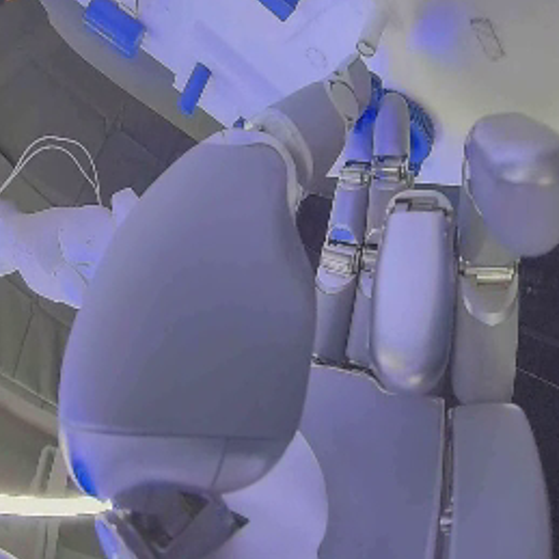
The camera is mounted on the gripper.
What distance separates point (523, 374) from the camera? A rough figure will do. Write numbers in words.
fifty-two centimetres

Can you estimate how far point (523, 374) is from point (534, 70)? A rough figure will do. Write numbers in words.
sixty-seven centimetres

what depth is point (39, 85) at
A rough figure will do. Write numbers in words.
eighty-seven centimetres

Who is nearer to the camera, point (59, 55) or point (534, 70)?
point (534, 70)

Point (534, 303) from point (42, 55), distance? A rough figure will do. Write numbers in words.
one hundred eighty-two centimetres

What is the direct line distance between point (283, 33) and point (39, 85)? A rough figure will do. Write numbers in words.
one hundred thirty-five centimetres

i need the depth for point (534, 303)
A rough figure will do. Write numbers in words.
fifty-two centimetres

Could you figure out which of point (283, 33) and point (42, 55) is farther away?
point (42, 55)

